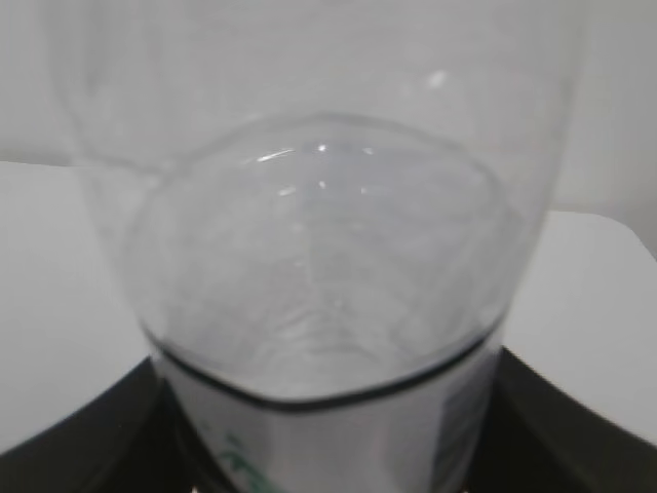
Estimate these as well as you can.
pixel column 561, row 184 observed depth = 0.471 m
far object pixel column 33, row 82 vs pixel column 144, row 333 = pixel column 33, row 82
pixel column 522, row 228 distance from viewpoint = 0.430 m
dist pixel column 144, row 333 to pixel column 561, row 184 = 0.380 m
